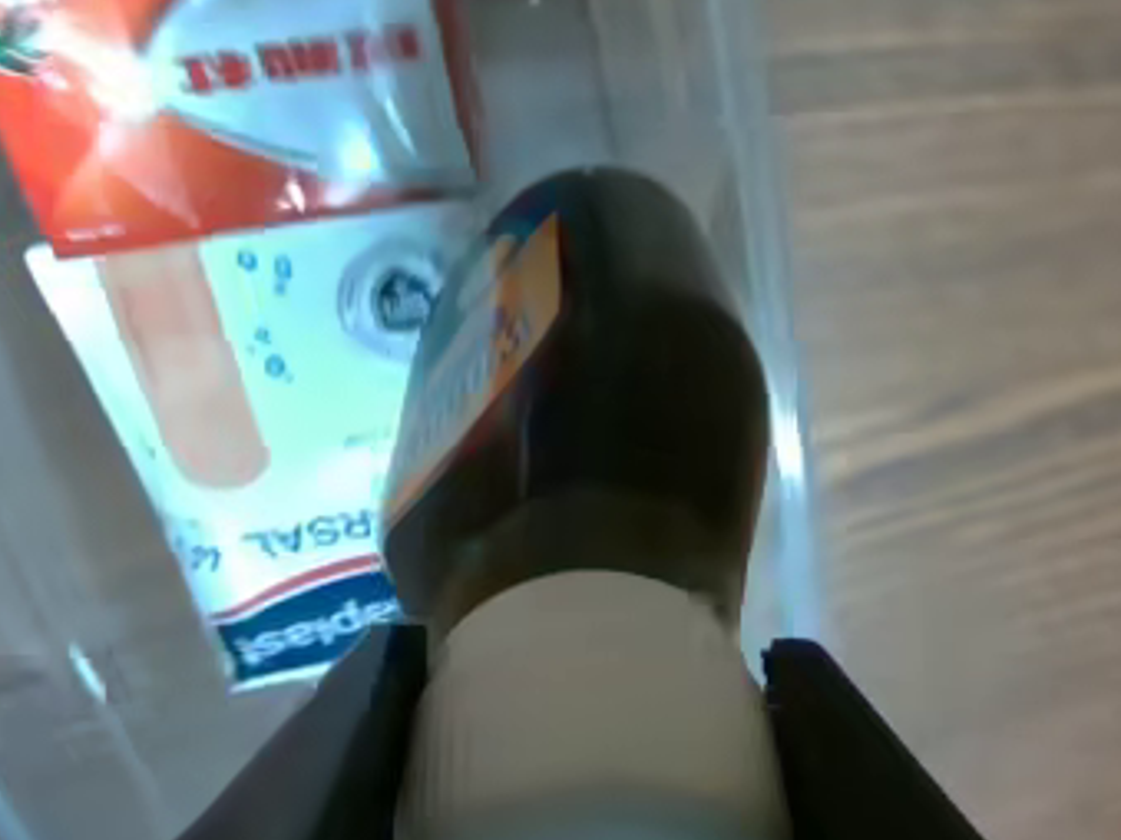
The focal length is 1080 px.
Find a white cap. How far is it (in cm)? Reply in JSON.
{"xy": [593, 775], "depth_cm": 7.0}
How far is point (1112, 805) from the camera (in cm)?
34.0
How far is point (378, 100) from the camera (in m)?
0.16
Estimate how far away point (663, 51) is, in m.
0.22
